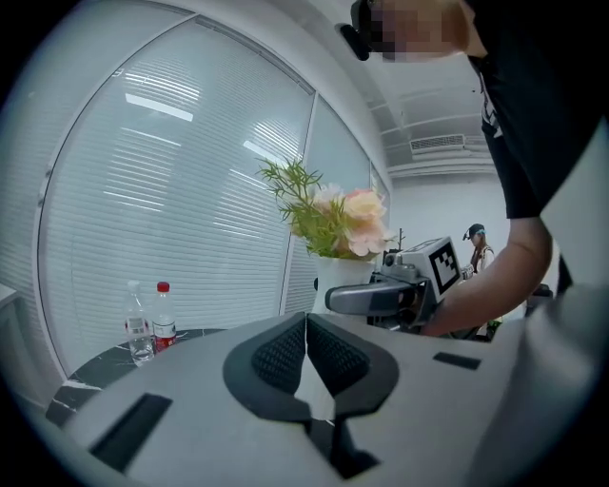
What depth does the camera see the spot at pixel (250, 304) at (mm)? 666 mm.
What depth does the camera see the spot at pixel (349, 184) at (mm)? 1316 mm.
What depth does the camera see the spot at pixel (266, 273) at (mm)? 731 mm.
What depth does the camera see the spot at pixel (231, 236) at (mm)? 599 mm.
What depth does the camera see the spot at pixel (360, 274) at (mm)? 138 mm.
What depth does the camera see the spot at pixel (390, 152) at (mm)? 2487 mm.
